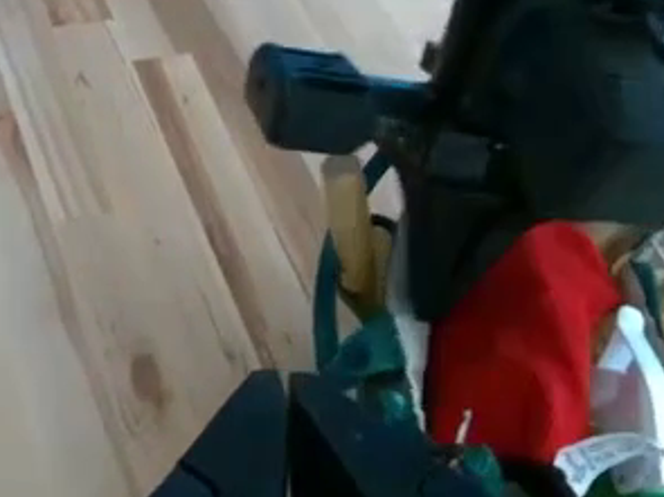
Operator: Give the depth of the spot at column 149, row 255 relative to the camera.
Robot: 42.7 cm
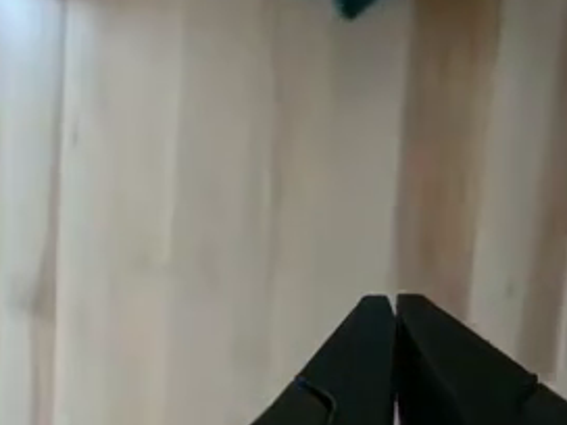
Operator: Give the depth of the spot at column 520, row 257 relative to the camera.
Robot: 31.7 cm
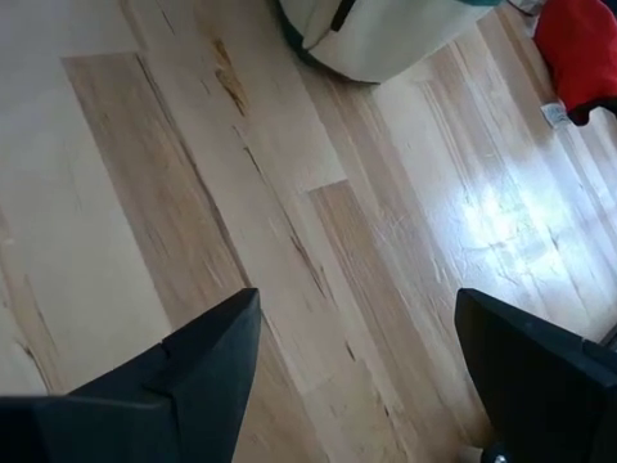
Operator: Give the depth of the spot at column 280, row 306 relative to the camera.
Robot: 22.7 cm
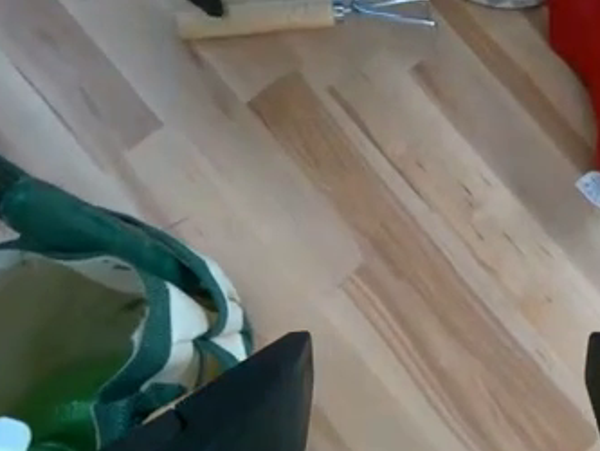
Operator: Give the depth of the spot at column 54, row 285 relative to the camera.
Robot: 22.2 cm
